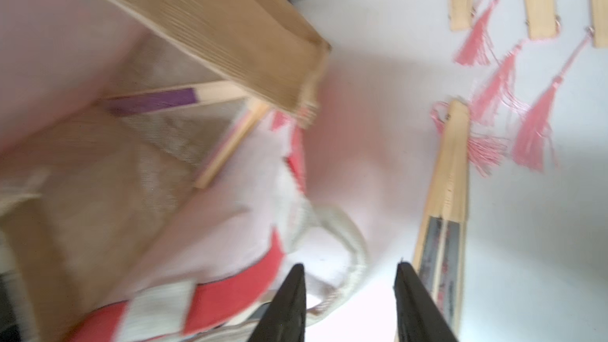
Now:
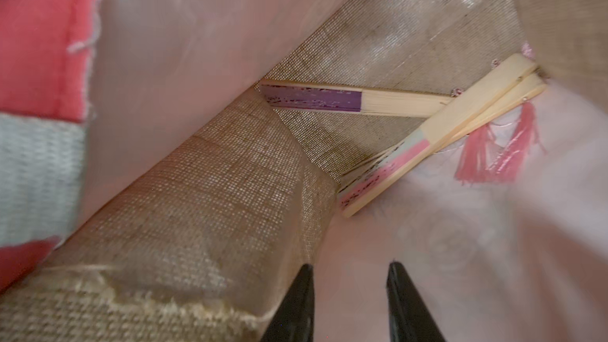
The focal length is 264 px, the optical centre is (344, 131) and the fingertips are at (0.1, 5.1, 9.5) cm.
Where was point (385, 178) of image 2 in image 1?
[219, 158]
